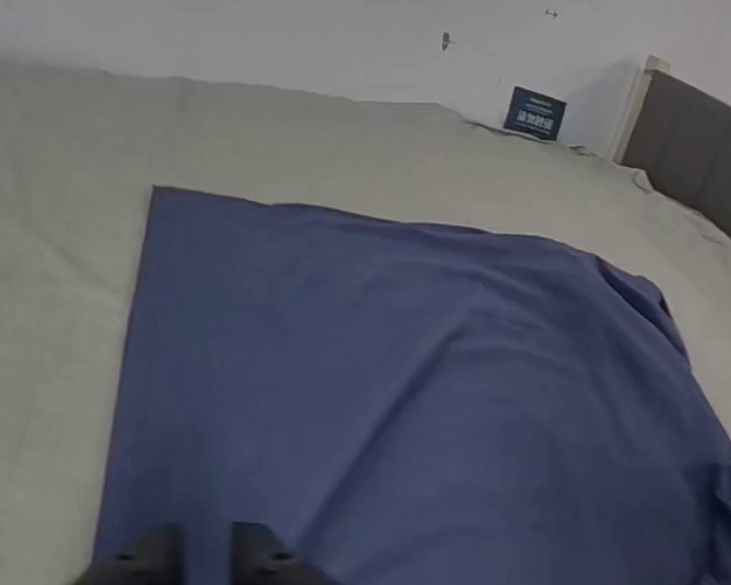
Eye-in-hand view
Tell me the distance from the camera to point (138,259).

0.386 m.

Need to know the nearer one: point (438,286) or point (82,79).

Point (438,286).

Guess how far point (53,35) is from the lens.

0.889 m.

How much distance separates the camera from point (436,496)?

0.298 m.

What's the camera depth reading for point (176,28)?

0.968 m.

